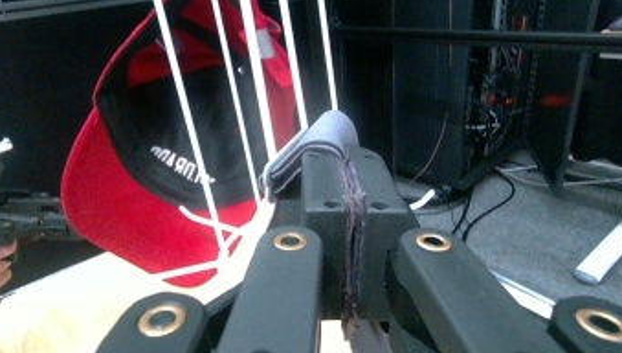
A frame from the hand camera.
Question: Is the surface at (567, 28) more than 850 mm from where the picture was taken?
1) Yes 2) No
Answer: 1

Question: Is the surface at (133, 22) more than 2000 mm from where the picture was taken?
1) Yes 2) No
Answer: 2

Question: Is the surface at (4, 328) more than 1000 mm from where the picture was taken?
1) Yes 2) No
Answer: 2

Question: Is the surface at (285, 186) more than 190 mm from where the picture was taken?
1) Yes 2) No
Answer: 2

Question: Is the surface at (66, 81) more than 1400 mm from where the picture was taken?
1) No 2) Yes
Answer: 1

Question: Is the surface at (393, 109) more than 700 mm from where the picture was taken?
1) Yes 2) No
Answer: 1

